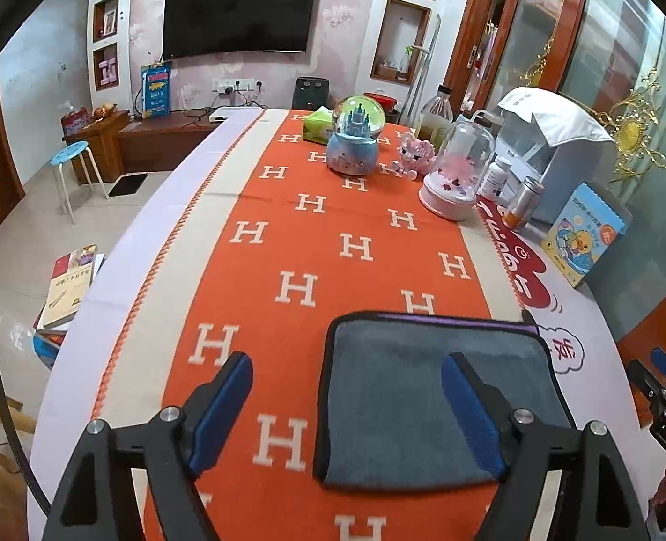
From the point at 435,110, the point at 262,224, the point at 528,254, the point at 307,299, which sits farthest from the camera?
the point at 435,110

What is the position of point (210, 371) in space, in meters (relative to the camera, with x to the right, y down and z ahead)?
(-0.121, 0.098, 0.252)

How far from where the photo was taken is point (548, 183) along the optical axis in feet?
1.540

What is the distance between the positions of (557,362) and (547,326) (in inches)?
2.54

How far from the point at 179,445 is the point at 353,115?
21.09 inches

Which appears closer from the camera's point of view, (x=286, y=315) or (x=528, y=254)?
(x=286, y=315)

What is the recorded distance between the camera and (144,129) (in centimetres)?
158.6

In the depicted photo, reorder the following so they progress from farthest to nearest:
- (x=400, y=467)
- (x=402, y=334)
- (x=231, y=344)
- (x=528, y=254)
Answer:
(x=528, y=254) → (x=402, y=334) → (x=231, y=344) → (x=400, y=467)

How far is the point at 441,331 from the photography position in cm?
30.7

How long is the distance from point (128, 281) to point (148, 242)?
0.240 feet

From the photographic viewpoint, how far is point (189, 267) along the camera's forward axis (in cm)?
33.5

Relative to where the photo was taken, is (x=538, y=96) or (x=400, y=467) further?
(x=538, y=96)

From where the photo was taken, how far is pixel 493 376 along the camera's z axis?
10.72 inches

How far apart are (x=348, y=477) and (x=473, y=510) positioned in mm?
140

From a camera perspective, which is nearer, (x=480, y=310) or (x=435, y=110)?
(x=480, y=310)

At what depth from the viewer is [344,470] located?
0.183m

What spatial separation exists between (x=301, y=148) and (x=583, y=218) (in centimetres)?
60.2

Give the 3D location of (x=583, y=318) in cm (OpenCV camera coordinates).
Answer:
(46.0, 8.5, 37.4)

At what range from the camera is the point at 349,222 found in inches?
17.12

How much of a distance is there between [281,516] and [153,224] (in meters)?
0.416

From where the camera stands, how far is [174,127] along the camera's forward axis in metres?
1.599

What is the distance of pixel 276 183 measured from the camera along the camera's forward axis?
1.590ft

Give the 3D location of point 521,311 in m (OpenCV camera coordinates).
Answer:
(0.278, 0.059, 0.356)
